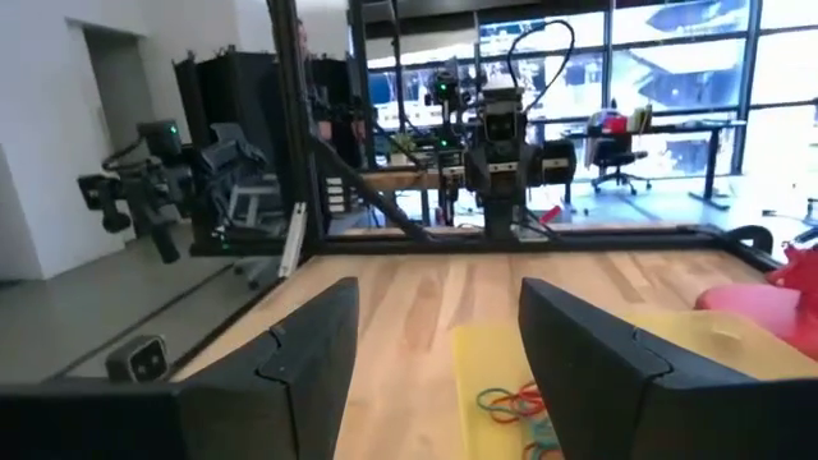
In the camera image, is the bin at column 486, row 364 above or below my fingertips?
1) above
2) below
2) below
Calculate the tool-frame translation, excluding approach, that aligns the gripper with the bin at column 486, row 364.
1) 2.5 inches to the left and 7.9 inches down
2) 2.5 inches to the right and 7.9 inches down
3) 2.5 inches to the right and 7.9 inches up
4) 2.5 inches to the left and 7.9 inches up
2) 2.5 inches to the right and 7.9 inches down
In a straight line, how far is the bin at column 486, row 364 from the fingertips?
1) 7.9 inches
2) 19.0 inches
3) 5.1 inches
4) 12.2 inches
4) 12.2 inches
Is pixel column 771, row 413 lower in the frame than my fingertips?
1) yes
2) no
1) yes
